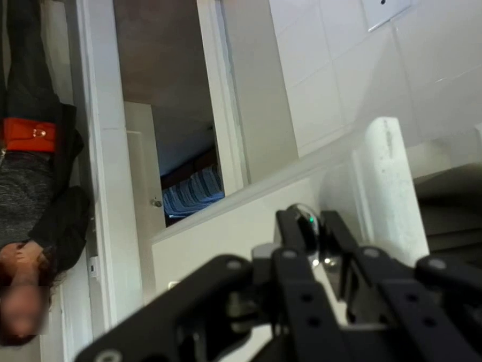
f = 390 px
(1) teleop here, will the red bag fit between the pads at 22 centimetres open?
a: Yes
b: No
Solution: a
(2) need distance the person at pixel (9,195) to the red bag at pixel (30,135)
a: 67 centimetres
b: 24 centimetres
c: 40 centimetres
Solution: b
